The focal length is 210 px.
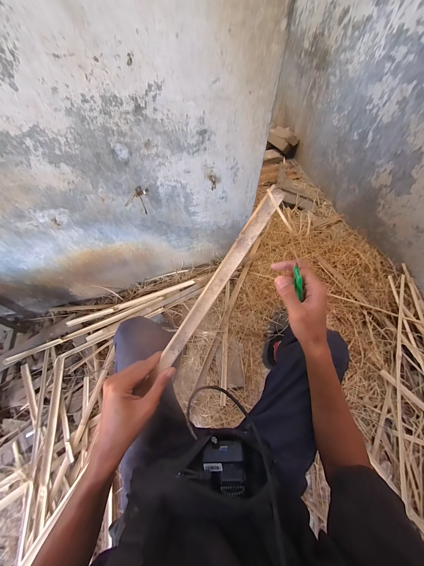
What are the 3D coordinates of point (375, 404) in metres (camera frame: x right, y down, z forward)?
(0.630, 0.469, 0.821)

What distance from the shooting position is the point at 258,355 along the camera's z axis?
0.926 meters

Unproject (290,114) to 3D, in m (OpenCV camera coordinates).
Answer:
(0.548, -1.168, 1.482)

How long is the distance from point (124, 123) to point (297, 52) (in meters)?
1.489

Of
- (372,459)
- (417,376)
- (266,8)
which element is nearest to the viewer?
(266,8)

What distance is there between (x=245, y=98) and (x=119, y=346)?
68.7 cm

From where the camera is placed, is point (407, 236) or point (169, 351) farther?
point (407, 236)

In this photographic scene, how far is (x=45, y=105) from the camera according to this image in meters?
0.443

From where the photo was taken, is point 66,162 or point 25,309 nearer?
point 66,162

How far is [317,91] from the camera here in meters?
1.238

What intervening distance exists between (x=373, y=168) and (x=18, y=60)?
1327mm

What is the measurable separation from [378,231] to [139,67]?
1.212 meters

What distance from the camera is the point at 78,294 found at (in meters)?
1.041

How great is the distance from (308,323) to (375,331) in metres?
0.829

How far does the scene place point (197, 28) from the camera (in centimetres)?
41.5

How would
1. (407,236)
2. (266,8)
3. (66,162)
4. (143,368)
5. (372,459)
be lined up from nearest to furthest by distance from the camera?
(143,368) → (266,8) → (66,162) → (372,459) → (407,236)

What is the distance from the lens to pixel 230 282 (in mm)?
1064

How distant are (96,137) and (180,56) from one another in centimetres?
25.7

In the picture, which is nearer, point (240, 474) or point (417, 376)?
point (240, 474)

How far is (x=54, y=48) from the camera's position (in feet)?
1.258

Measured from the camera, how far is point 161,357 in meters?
0.353

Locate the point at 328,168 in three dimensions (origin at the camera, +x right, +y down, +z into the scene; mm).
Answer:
(702, -691, 1285)

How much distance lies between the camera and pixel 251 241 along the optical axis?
1.073 feet
